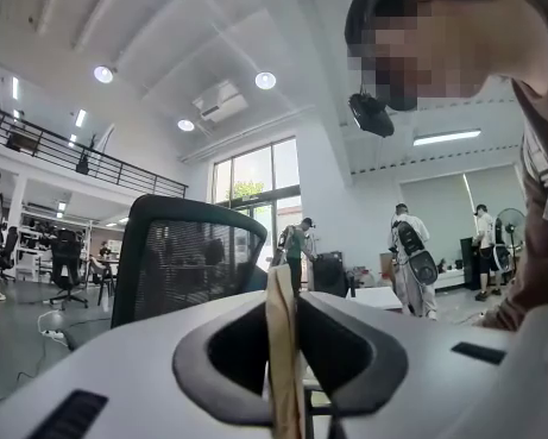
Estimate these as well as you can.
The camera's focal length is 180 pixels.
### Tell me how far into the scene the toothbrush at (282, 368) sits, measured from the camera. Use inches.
3.3 in.

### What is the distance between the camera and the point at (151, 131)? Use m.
5.033 m.

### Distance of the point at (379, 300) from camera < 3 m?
Yes.

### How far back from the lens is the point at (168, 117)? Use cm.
521.5 cm.

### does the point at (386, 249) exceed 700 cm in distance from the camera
No.

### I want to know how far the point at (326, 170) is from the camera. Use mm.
4300 mm.

